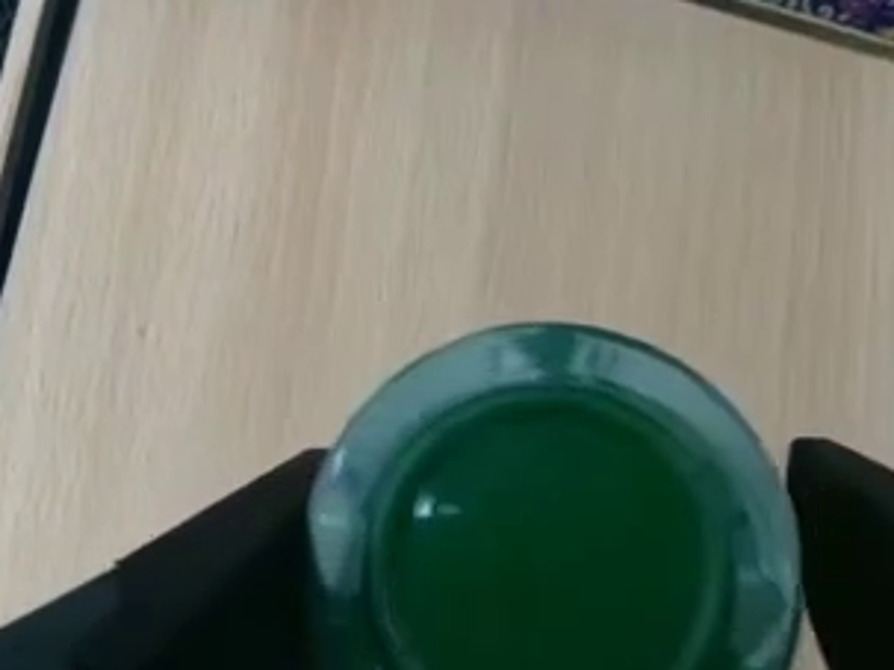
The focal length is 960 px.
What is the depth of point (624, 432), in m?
0.082
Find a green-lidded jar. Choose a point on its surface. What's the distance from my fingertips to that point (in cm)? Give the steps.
Where the fingertips would meet: at (579, 489), depth ≈ 11.0 cm
Green-lidded jar: at (559, 603), depth ≈ 7.9 cm
Forward = object depth − fingertip depth = 7.9 − 11.0 = -3.1 cm
Right of the fingertips ≈ -0.4 cm
Down from the fingertips ≈ 0.4 cm
Total distance = √(forward² + right² + down²) = √((-3.1)² + (-0.4)² + 0.4²) = 3.2 cm
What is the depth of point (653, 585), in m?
0.079
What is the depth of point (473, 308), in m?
0.199
